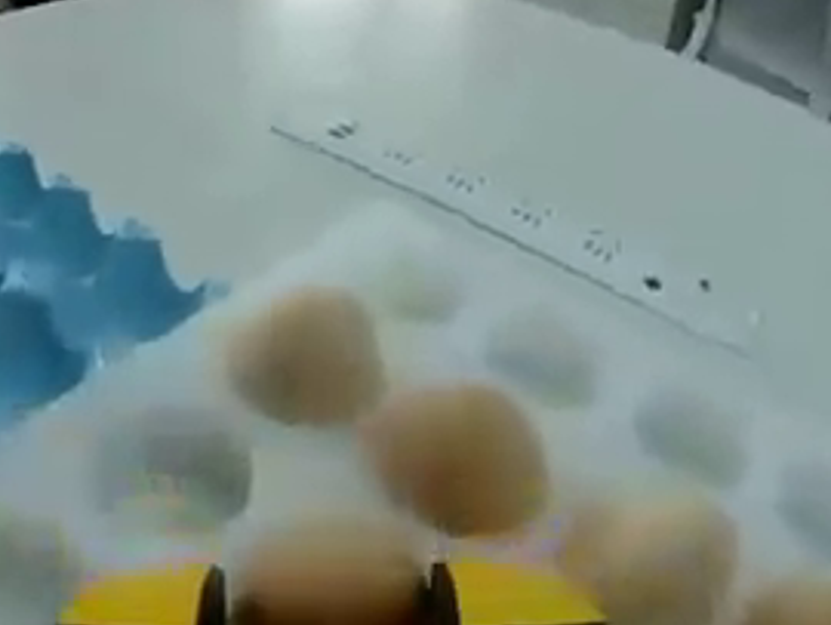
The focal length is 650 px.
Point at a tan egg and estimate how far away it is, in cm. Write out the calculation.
Location: (303, 358)
Opposite edges: (229, 355), (377, 355)
Size in pixels = 377 − 229 = 148 px
True size ≈ 4.0 cm
Distance = focal length × true size / size in pixels = 650 × 4.0 / 148 = 17.6 cm
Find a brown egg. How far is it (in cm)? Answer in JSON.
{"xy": [460, 457], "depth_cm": 14.2}
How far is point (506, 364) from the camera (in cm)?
18.7
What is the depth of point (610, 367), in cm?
18.8
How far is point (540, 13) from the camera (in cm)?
77.3
